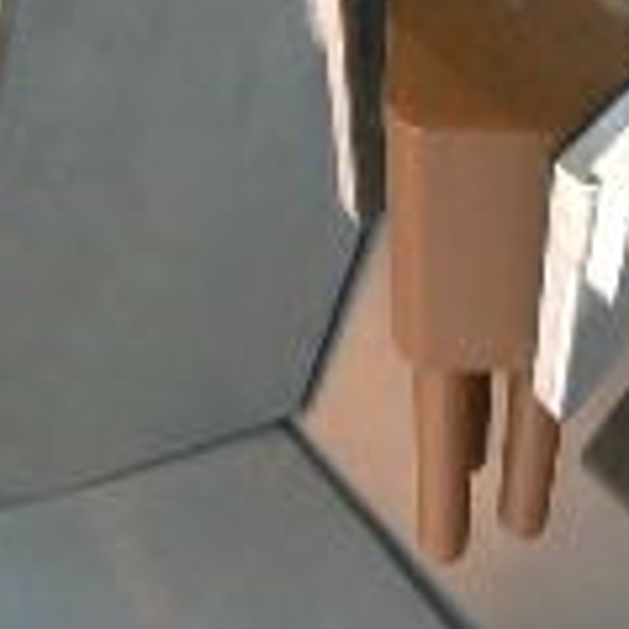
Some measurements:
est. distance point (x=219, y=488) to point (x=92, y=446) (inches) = 3.2
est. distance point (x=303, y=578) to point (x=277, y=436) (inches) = 3.0
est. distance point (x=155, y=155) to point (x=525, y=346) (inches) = 14.8
